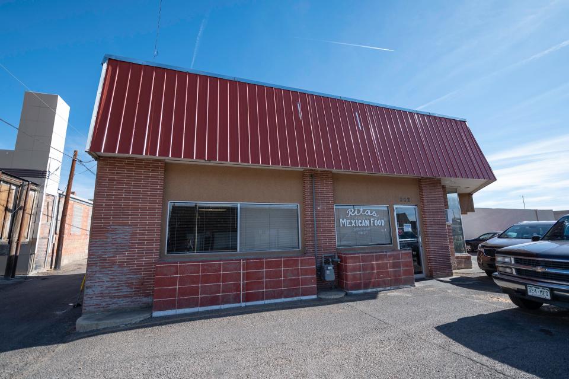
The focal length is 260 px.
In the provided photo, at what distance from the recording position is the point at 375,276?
7684 mm

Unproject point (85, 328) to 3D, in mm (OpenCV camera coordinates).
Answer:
(-3928, 2743, 5113)

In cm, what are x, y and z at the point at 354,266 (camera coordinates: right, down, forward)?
(201, 220, 748)

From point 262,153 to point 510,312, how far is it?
6.72 metres

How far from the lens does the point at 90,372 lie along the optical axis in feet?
11.7

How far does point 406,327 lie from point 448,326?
0.78 metres

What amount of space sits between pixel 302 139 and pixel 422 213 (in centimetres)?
548

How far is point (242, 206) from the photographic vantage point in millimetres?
7426

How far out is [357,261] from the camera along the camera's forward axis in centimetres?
755

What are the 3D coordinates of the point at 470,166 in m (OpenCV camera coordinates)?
(7.19, -0.87, 10.01)

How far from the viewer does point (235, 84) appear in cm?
793

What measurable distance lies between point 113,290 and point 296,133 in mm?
6191

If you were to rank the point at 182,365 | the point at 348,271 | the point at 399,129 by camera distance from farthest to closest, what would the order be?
the point at 399,129
the point at 348,271
the point at 182,365

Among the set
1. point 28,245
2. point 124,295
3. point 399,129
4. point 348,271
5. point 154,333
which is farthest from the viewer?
point 28,245

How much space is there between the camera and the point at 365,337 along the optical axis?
14.7 ft

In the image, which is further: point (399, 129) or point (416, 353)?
point (399, 129)

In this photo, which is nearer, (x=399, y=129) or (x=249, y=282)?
(x=249, y=282)

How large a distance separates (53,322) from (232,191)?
4.89m

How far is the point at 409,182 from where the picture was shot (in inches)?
385

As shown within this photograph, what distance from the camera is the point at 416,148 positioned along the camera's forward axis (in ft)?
31.0

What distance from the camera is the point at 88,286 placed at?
19.0 ft

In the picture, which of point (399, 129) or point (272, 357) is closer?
point (272, 357)

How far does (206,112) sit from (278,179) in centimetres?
280
